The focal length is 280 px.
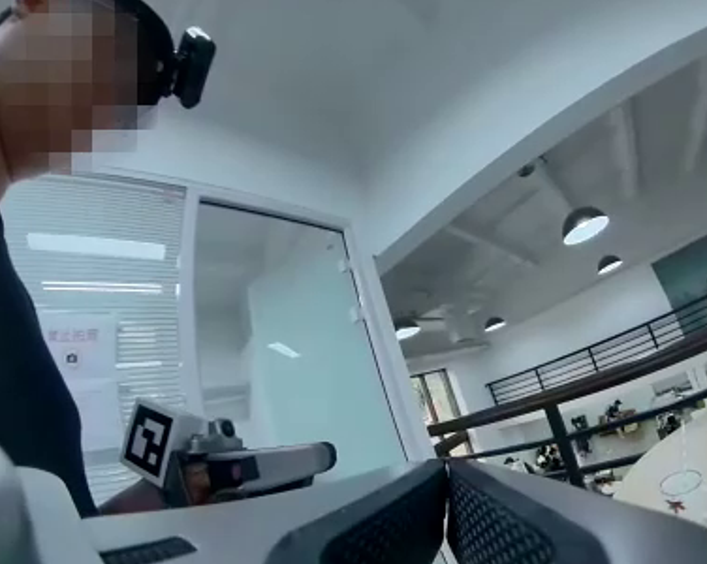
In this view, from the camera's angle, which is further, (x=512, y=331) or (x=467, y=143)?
(x=512, y=331)

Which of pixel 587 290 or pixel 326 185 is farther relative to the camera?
pixel 587 290

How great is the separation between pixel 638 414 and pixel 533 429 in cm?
703.2

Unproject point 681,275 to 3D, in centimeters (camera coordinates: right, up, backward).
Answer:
(689.7, 41.6, -350.4)

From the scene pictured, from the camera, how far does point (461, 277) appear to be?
228.27 inches

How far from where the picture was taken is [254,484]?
223mm

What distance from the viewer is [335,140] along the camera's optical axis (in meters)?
2.424

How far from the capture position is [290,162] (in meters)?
1.986

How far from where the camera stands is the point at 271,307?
1.476 metres

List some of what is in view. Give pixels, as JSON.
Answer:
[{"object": "cup", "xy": [683, 493]}]

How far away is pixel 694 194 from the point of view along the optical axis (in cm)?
315.6

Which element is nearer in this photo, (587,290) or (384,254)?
(384,254)

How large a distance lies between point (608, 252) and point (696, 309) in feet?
8.082

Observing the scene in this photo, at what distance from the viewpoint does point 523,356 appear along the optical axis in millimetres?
6279

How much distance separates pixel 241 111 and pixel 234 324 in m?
1.518

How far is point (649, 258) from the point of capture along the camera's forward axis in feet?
13.229

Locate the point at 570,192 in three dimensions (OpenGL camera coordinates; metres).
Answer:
(3.725, 1.763, -4.028)

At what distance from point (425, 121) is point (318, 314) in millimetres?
1478
